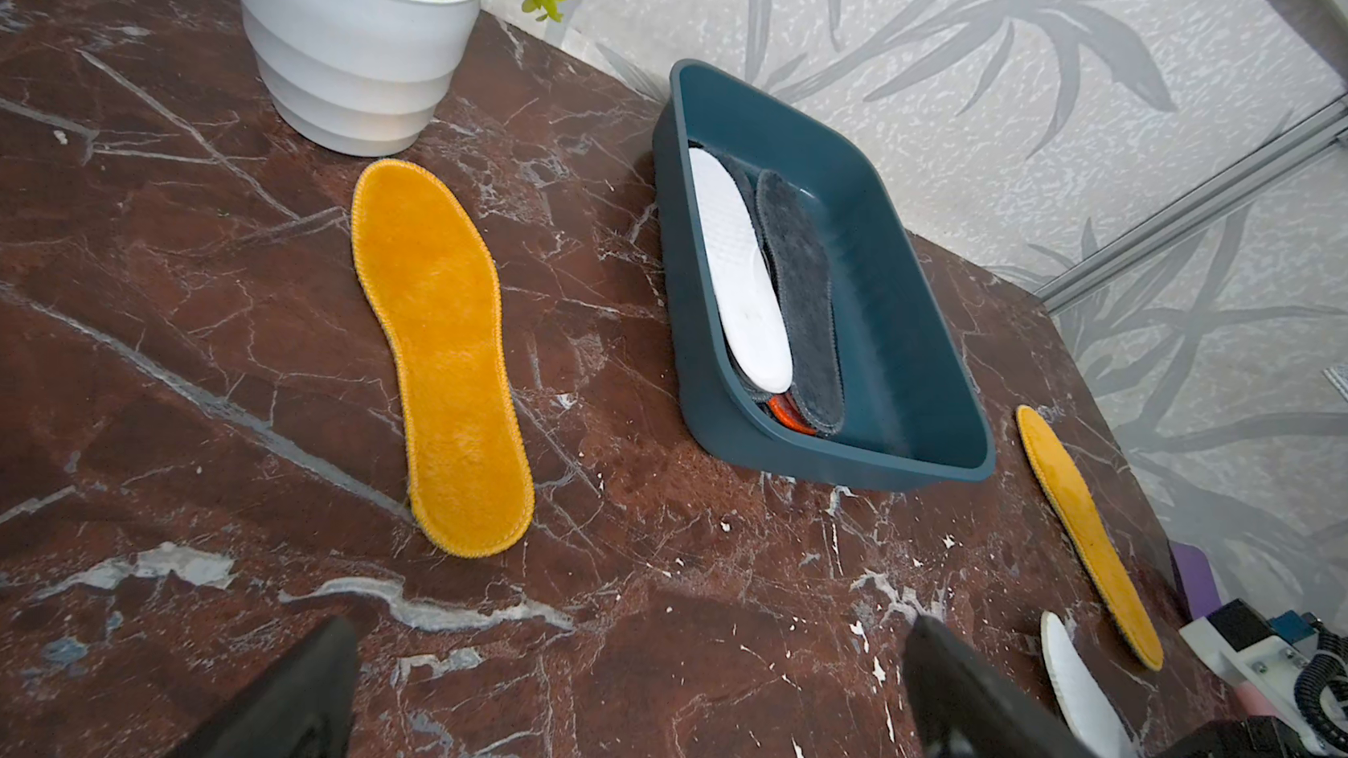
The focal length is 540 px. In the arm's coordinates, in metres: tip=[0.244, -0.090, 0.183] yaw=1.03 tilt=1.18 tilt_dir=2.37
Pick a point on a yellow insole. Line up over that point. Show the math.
Yellow insole: pixel (444, 354)
Where the gripper would land: (428, 722)
Gap right in the image ~ -0.028 m (measured in the arm's xy plane; from this camera angle, the point appears right of the landing spot)
Gap up in the image ~ 0.157 m
Image right, in the arm's axes = (cos(yaw), sin(yaw)) = (cos(1.03), sin(1.03)) = (0.515, 0.857)
Image up, in the arm's axes = (-sin(yaw), cos(yaw)) = (-0.857, 0.515)
Move = gap right * image right + gap up * image up = -0.028 * (0.515, 0.857) + 0.157 * (-0.857, 0.515) = (-0.149, 0.057) m
Goal = tip + move = (0.244, -0.090) + (-0.149, 0.057) = (0.095, -0.033) m
Distance to move = sqrt((-0.149)**2 + 0.057**2) = 0.160 m
Already lined up (within 0.02 m)? 0.160 >= 0.02, so no
